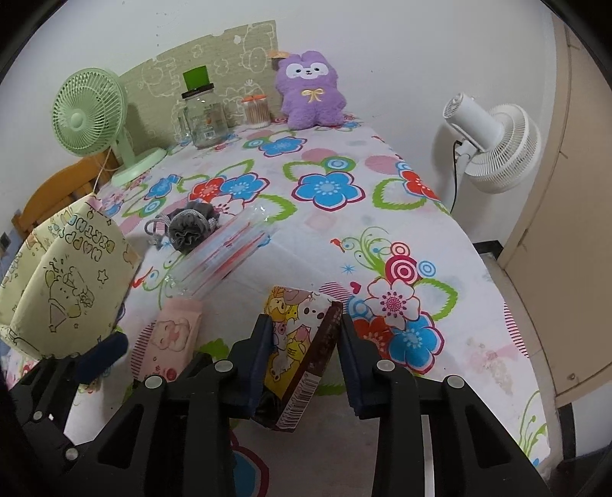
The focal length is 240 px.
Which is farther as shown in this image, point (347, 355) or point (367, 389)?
point (347, 355)

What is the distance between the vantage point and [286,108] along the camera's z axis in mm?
416

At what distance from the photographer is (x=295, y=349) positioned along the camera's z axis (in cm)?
10.5

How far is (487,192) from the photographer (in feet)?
1.514

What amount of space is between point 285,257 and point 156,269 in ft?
0.445

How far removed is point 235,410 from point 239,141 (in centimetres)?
48.0

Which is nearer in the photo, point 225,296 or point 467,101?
point 225,296

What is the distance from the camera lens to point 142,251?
22.9cm

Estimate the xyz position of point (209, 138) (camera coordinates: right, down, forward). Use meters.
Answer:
(-0.201, -0.261, 0.422)

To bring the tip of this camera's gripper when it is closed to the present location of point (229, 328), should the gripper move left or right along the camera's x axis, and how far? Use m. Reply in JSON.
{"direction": "left", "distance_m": 0.054}

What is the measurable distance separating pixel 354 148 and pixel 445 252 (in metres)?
0.233

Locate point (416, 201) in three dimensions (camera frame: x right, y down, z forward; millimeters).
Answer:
(122, -65, 229)

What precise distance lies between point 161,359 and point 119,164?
0.747m

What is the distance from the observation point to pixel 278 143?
38.3 centimetres

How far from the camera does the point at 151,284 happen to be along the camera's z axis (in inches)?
7.62

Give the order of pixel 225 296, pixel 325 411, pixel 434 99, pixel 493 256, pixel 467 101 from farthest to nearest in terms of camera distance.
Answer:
1. pixel 493 256
2. pixel 434 99
3. pixel 467 101
4. pixel 225 296
5. pixel 325 411

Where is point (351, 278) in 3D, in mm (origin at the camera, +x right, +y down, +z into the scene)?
(35, 12, 174)

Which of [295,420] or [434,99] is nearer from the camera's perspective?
[295,420]

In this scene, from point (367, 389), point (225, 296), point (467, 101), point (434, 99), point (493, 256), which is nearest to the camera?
point (367, 389)

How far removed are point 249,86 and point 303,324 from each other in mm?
602

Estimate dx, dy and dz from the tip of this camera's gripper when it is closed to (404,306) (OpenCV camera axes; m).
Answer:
(0.069, -0.006, 0.023)

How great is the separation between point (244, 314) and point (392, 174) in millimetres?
240

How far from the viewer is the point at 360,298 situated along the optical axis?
0.529ft

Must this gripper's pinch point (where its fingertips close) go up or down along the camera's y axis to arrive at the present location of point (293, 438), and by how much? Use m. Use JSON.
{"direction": "down", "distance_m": 0.062}

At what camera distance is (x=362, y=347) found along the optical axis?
0.302ft

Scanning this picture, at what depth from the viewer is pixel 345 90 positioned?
19.04 inches

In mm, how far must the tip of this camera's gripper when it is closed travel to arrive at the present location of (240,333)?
53
